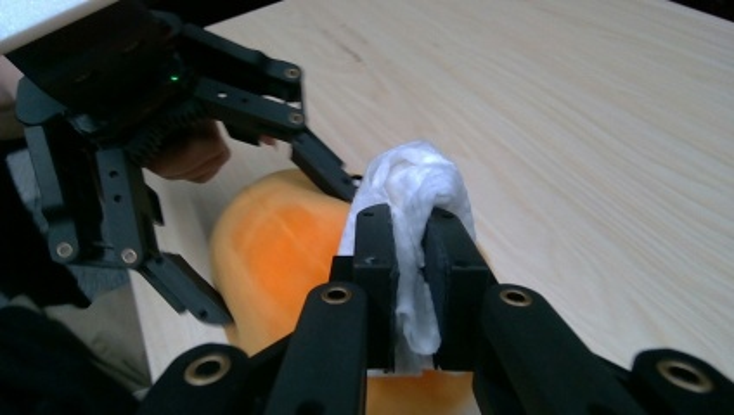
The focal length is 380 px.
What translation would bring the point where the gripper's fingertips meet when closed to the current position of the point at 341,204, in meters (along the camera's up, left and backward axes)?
(0.007, 0.018, -0.030)

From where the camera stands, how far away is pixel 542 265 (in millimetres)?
236

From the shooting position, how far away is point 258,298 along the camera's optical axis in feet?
0.39

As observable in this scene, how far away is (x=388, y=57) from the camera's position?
0.40 metres

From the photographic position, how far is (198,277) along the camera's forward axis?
0.15 metres

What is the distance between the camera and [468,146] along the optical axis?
0.31 meters

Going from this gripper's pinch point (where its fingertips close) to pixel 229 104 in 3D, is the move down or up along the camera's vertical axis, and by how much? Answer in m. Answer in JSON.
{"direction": "up", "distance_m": 0.050}

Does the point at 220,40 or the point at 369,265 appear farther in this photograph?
the point at 220,40

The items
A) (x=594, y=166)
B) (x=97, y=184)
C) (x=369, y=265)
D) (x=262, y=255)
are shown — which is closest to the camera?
(x=369, y=265)

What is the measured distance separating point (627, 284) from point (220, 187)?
0.29 meters

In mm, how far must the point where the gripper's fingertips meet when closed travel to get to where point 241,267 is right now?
61

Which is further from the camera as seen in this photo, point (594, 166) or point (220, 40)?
point (594, 166)

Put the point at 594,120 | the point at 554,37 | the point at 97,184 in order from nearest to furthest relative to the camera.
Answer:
the point at 97,184
the point at 594,120
the point at 554,37

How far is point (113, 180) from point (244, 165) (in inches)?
6.78

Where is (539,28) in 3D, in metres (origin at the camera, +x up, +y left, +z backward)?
(0.196, -0.189, -0.410)

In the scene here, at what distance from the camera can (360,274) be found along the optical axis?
73 mm

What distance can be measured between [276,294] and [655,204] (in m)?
0.27

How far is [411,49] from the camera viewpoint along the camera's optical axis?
1.332 feet

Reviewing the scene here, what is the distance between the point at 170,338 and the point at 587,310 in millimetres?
247

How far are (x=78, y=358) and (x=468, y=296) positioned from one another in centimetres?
32.4

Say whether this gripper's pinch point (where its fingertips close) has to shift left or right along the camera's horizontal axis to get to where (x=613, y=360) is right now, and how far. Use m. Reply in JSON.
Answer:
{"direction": "right", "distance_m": 0.122}

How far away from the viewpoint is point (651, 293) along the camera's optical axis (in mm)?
219

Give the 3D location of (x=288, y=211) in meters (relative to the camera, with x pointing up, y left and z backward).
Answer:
(-0.002, 0.029, -0.140)

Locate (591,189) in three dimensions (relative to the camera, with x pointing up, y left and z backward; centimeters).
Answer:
(1.3, -16.1, -26.9)

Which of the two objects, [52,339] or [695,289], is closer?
[695,289]

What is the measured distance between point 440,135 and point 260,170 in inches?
6.03

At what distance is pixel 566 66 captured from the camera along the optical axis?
362mm
